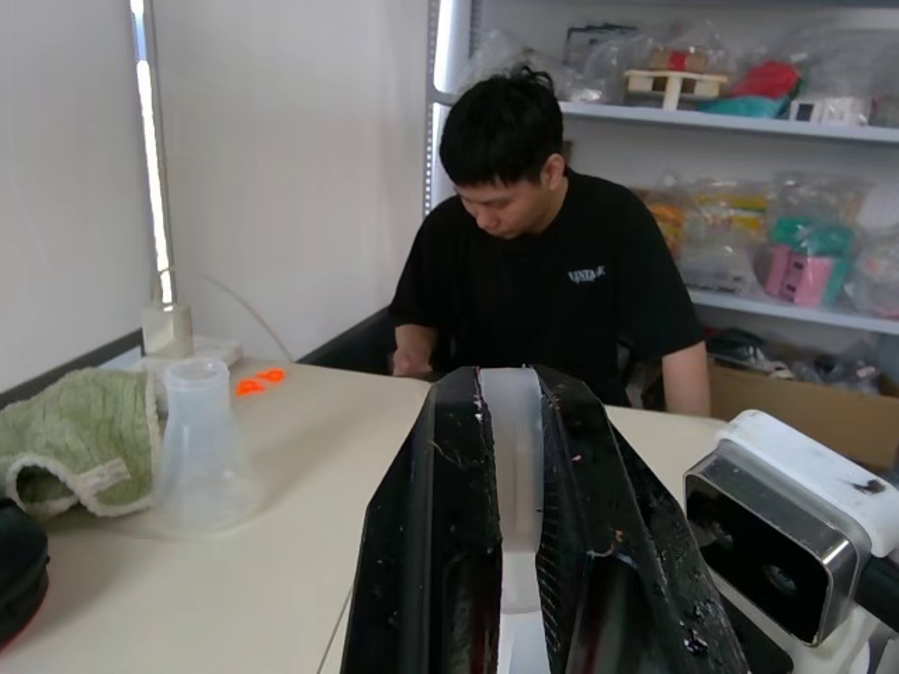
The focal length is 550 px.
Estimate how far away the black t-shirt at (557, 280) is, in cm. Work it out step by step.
True span ≈ 50.8 cm
Edges: (412, 251), (692, 308)
Span in the image = sqrt((692 - 412)^2 + (308 - 251)^2) = 286 px
Depth = focal length * true span / span in the image = 550 * 50.8 / 286 = 97.7 cm
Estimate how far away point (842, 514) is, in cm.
11.9
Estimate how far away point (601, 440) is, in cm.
7.3
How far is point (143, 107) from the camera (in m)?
0.897
